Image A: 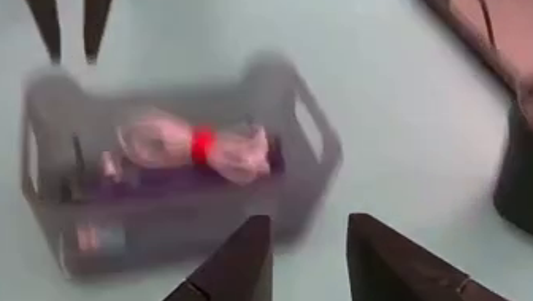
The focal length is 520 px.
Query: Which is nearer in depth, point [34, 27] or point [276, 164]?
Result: Point [276, 164]
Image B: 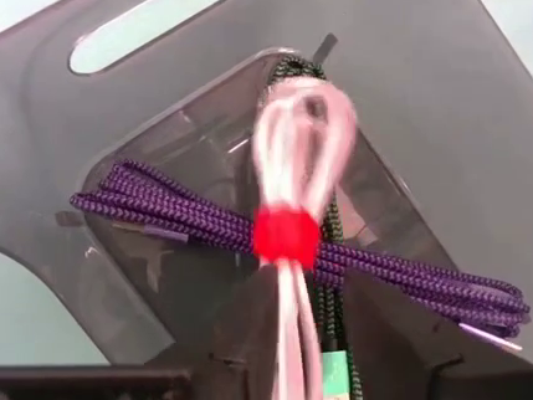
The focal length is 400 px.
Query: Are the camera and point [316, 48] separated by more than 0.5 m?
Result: No
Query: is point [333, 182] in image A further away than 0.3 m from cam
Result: Yes
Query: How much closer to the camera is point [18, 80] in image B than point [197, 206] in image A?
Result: 0.125 m
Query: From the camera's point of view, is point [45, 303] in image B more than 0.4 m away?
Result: No
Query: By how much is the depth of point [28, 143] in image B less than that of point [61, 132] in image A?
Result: 0.213 m
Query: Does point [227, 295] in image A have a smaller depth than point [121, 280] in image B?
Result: Yes
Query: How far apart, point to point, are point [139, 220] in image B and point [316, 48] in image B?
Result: 0.132 m
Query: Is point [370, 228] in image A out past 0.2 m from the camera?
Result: No
